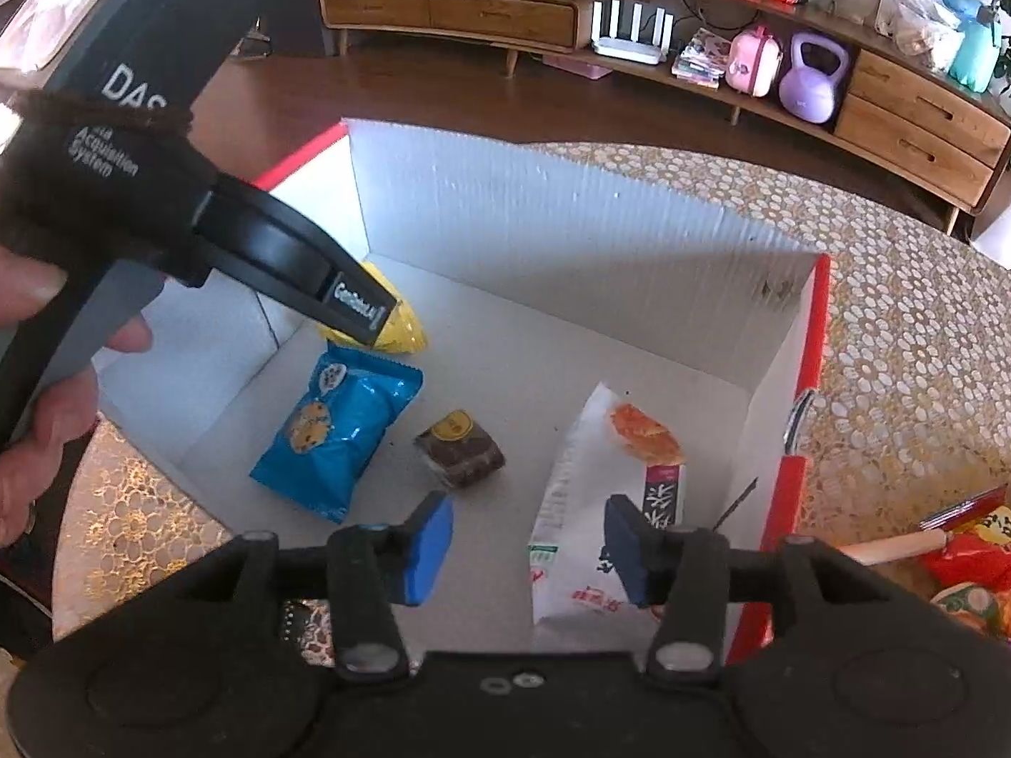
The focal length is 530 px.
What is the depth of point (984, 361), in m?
0.314
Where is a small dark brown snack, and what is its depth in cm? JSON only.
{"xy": [459, 452], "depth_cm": 23.5}
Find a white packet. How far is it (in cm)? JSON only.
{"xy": [579, 490], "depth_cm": 22.1}
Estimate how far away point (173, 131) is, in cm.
8.4
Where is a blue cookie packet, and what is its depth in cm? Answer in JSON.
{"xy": [337, 427], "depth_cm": 22.9}
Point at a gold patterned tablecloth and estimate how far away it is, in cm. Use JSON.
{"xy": [935, 338], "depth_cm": 32.6}
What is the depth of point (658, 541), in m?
0.092
